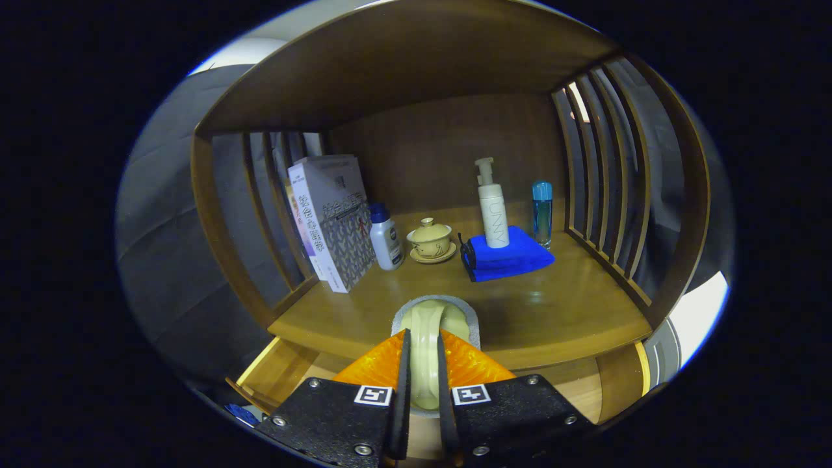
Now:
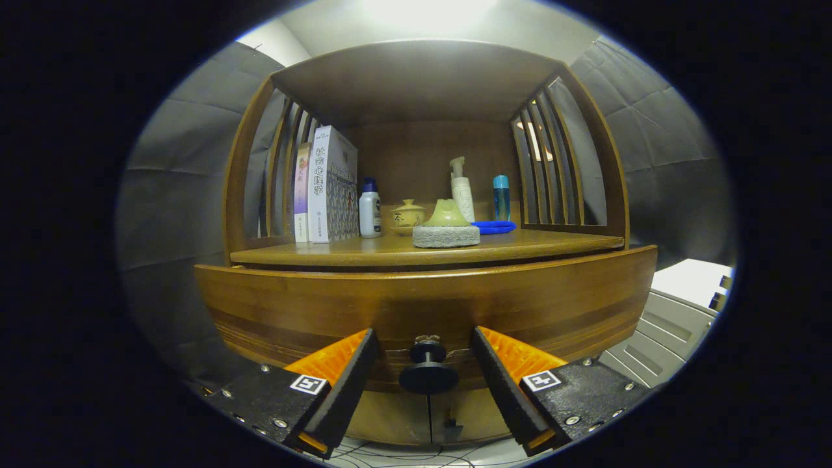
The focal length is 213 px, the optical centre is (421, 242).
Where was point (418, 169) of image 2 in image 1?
[439, 162]
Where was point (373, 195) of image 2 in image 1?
[384, 226]
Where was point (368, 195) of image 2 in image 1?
[378, 228]
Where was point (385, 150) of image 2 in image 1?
[389, 139]
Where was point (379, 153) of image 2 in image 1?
[381, 145]
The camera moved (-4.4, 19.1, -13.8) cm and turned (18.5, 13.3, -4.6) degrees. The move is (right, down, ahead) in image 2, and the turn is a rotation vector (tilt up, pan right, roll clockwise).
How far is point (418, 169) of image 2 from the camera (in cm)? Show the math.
Same point in image 1: (439, 162)
Lens distortion: too large to triangulate
Estimated depth: about 58.2 cm
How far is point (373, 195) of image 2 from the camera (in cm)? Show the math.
Same point in image 1: (384, 226)
Lens distortion: too large to triangulate
Estimated depth: about 46.8 cm
